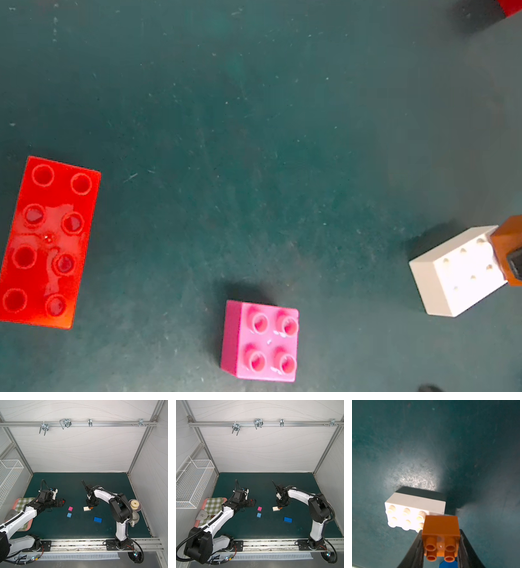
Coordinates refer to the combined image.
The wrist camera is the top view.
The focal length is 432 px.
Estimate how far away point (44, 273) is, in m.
0.174
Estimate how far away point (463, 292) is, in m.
0.251
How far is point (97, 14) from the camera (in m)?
0.222
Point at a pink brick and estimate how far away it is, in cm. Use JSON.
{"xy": [259, 340], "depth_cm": 20.1}
